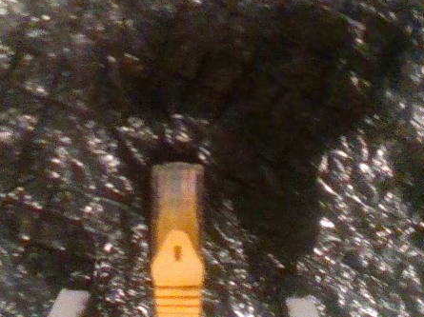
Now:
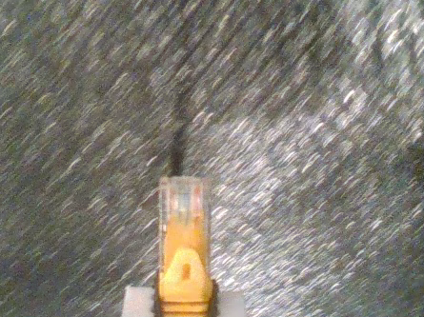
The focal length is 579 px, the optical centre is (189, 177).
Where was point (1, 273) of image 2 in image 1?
out of view
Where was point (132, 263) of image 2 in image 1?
out of view
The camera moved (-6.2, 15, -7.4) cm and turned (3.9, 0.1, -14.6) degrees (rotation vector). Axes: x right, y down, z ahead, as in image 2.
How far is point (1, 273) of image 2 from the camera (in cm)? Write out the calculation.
Match in image 1: out of view, so can't triangulate
Depth by eye ≈ 29.4 cm
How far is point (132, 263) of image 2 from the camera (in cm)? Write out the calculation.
Match in image 1: out of view, so can't triangulate
Depth by eye ≈ 29.0 cm
